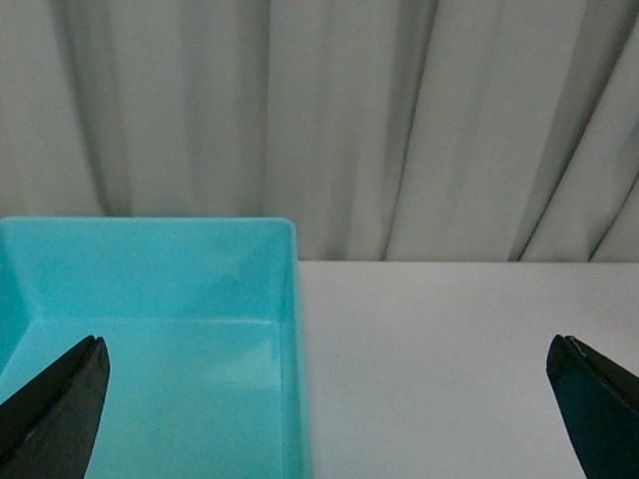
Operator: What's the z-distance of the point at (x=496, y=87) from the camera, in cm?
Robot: Approximately 46.4cm.
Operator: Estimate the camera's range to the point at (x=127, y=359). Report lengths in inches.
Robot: Close to 17.4in.
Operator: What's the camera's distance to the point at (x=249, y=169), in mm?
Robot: I'd say 509mm.
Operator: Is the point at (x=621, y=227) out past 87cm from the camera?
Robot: no
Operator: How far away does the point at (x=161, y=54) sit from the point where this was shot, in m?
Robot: Estimated at 0.428m.
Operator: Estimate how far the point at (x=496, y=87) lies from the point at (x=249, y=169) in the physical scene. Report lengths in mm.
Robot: roughly 224mm
